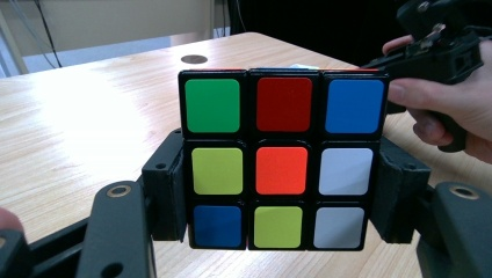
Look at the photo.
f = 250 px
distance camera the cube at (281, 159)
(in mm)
81

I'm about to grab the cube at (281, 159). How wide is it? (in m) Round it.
0.06

